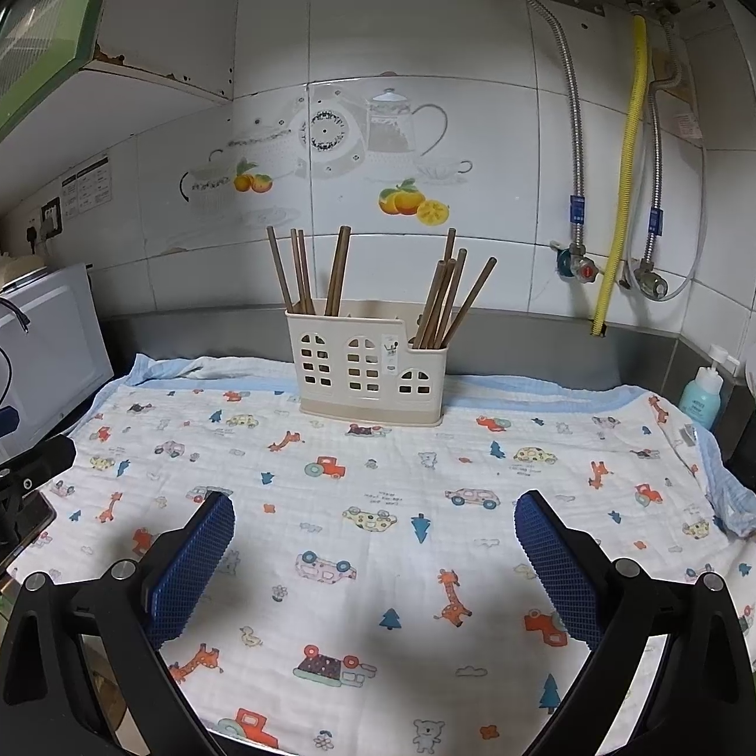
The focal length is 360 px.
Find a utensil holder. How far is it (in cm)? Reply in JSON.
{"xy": [367, 363], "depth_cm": 42.2}
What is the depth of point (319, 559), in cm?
29.0
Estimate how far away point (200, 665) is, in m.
0.19
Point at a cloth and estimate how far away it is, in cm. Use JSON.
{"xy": [373, 523], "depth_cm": 32.4}
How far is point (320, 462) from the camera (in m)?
0.40
